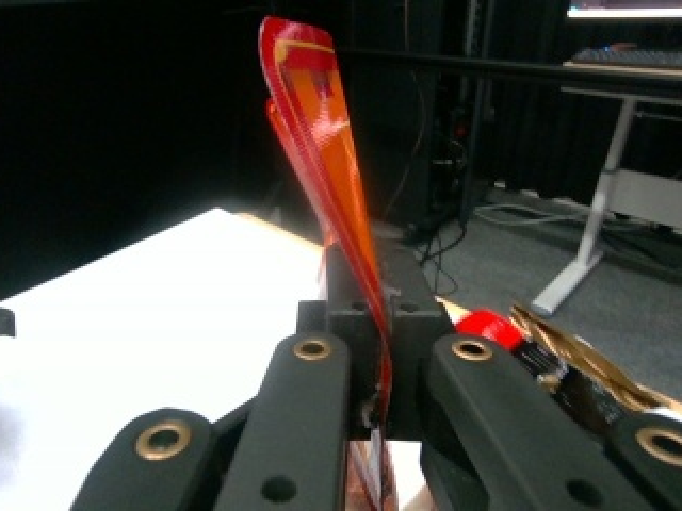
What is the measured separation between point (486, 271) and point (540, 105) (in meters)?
0.825

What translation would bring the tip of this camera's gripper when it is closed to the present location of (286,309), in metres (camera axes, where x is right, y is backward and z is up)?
(-0.073, -0.477, -0.063)

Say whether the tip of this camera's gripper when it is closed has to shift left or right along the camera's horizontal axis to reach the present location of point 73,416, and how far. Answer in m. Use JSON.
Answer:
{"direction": "left", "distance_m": 0.272}

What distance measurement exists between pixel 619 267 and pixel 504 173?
28.89 inches

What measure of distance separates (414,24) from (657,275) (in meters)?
1.263

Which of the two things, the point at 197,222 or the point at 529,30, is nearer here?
the point at 197,222

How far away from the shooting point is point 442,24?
1.500 m

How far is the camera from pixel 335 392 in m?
0.062

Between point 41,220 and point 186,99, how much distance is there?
0.558 metres

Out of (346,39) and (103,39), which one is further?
(346,39)

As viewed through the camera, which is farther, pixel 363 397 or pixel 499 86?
pixel 499 86

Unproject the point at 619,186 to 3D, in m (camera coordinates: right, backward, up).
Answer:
(0.940, -1.610, 0.235)

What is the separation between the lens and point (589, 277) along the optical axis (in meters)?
1.752

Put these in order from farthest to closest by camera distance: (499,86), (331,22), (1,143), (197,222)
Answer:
(499,86)
(331,22)
(1,143)
(197,222)

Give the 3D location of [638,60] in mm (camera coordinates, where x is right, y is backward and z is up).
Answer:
(772, -1236, 508)

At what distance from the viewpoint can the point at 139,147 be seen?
133.0 centimetres

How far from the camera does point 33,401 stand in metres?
0.465

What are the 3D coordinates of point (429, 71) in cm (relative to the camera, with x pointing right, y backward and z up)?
(22.7, -120.6, 47.6)

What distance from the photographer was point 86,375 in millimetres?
495

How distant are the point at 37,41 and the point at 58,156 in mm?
268

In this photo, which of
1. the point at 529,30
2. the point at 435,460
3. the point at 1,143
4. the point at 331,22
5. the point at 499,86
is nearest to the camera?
the point at 435,460

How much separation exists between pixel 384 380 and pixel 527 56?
87.17 inches

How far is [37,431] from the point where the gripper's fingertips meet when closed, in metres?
0.471

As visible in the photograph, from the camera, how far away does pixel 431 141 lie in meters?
1.703

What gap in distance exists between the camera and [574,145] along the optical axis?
6.753ft

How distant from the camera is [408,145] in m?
1.691

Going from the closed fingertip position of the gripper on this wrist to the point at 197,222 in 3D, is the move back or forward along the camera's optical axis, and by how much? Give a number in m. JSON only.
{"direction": "forward", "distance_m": 0.683}
